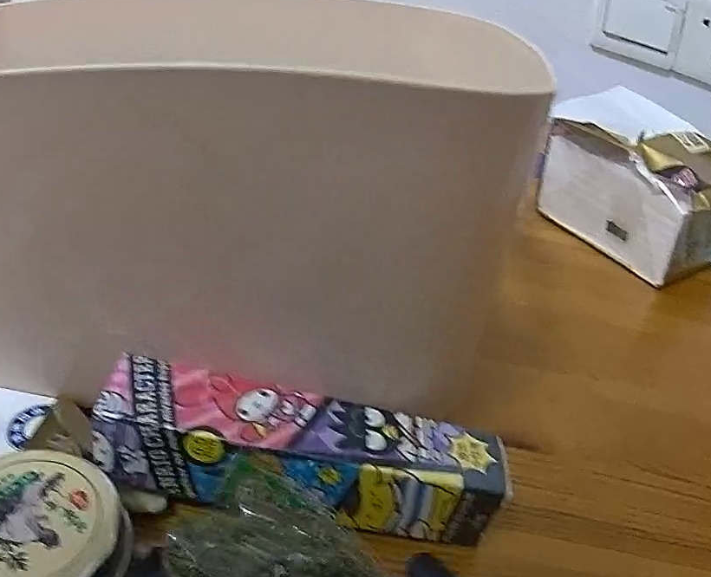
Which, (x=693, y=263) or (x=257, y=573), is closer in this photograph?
(x=257, y=573)

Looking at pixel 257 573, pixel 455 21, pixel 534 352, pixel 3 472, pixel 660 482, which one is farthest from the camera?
pixel 455 21

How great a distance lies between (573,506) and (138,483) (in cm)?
13.6

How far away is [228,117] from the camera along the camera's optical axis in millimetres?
135

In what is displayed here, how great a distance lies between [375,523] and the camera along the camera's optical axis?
0.560ft

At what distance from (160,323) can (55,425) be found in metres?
0.05

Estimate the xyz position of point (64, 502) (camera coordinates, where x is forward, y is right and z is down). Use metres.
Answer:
(0.147, -0.074, 0.053)

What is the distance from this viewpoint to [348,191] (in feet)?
0.47

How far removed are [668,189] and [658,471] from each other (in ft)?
0.57

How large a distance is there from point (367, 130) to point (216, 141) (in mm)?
33

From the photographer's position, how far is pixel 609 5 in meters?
0.55

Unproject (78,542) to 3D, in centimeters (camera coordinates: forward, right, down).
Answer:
(13.7, -6.7, 5.9)

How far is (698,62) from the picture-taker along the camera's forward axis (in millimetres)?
563

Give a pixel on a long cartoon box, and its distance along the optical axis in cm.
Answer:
(298, 450), 16.1 cm

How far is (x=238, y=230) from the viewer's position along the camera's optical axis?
0.15m

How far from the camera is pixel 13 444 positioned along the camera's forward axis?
170mm

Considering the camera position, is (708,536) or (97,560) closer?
(97,560)

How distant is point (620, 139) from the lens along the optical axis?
345 mm

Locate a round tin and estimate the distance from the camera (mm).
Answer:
[26,528], 138 mm
